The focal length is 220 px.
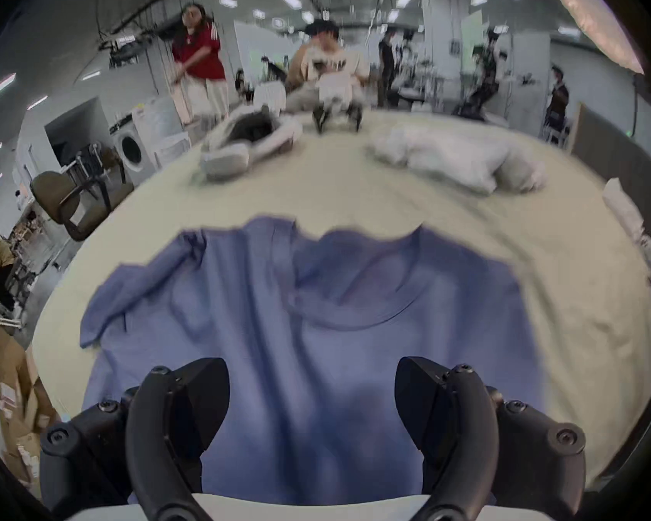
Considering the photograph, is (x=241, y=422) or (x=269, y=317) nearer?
(x=241, y=422)

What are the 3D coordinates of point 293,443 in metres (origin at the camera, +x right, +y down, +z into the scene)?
(-0.019, 0.119, 0.108)

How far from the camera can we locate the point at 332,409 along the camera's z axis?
123 millimetres

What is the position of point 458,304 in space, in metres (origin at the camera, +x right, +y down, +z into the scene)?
(0.114, 0.037, 0.164)

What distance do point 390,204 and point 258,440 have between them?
0.29 m

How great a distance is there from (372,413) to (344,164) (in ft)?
1.20

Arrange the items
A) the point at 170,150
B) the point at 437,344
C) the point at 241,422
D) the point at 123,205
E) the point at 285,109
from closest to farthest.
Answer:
the point at 241,422 < the point at 437,344 < the point at 123,205 < the point at 285,109 < the point at 170,150

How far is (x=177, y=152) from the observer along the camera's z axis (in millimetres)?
1250

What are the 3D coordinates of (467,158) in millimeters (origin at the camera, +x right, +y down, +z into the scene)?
(241, -169, 292)

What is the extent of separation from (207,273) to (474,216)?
32.6 centimetres

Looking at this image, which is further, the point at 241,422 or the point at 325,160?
the point at 325,160

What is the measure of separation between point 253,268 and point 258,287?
0.02 m

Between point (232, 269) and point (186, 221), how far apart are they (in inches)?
7.20

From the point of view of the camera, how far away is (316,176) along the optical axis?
0.34 meters

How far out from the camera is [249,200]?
1.017ft

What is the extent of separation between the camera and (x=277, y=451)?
0.10 metres

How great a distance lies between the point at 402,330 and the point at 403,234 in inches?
4.48

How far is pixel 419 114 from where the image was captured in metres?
0.73

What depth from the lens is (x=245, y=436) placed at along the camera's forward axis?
109 millimetres

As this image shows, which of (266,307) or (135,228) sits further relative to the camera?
(135,228)

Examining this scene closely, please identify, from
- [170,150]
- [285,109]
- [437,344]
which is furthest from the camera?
[170,150]

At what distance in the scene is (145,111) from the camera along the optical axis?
1232 millimetres

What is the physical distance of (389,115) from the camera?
27.25 inches
